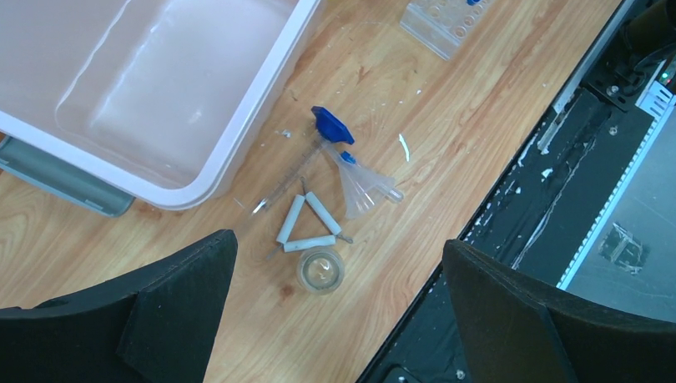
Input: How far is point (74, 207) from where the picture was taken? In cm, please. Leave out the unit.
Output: 37.3
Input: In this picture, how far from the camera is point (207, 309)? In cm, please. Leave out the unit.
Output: 11.9
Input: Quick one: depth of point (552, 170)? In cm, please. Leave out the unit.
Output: 43.1
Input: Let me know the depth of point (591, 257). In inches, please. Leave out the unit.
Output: 16.4
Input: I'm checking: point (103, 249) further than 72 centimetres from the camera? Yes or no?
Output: No.
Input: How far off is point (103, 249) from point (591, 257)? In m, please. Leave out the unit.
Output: 0.542
